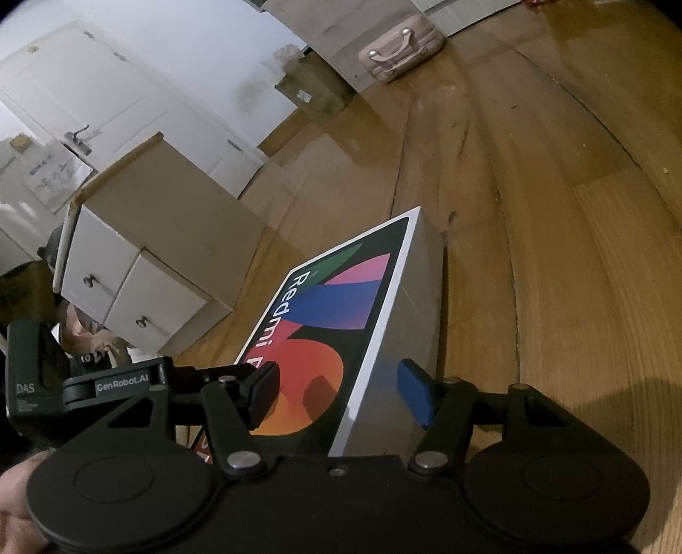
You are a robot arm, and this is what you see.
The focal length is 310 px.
**Assess if the spot at 444,425 is at a larger distance from the camera than the spot at 124,113.
(A) No (B) Yes**
A

**Looking at this photo, what's the depth of the spot at 190,266?
(A) 13.1 centimetres (B) 106.0 centimetres (C) 52.8 centimetres (D) 26.3 centimetres**
C

**Compute the depth of the spot at 340,355 in camera coordinates.
(A) 32.7 centimetres (B) 15.7 centimetres**
B

**The spot at 513,254 from the spot at 190,266, distance?
(A) 36.0 centimetres (B) 50.9 centimetres (C) 18.0 centimetres (D) 25.4 centimetres**
B

